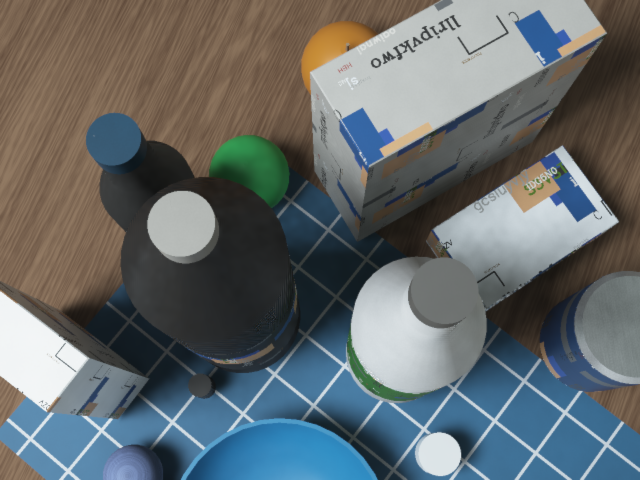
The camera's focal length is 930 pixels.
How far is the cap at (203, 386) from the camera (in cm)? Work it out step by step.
Physical span ~ 2.1 cm
Edge pixels: (189, 380), (214, 392)
Span in pixels = sqrt((214 - 189)**2 + (392 - 380)**2) = 28 px
Depth = focal length * physical span / span in pixels = 930 * 2.1 / 28 = 69.8 cm
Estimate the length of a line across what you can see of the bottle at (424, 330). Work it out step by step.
Physical span ~ 7.6 cm
Edge pixels: (349, 330), (485, 330)
Span in pixels = 485 - 349 = 136 px
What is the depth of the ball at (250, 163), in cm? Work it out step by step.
Physical span ~ 5.8 cm
Edge pixels: (219, 148), (288, 183)
Span in pixels = sqrt((288 - 219)**2 + (183 - 148)**2) = 77 px
Depth = focal length * physical span / span in pixels = 930 * 5.8 / 77 = 70.1 cm
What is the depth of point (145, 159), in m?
0.52
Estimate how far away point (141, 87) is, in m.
0.76
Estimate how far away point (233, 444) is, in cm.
66.4
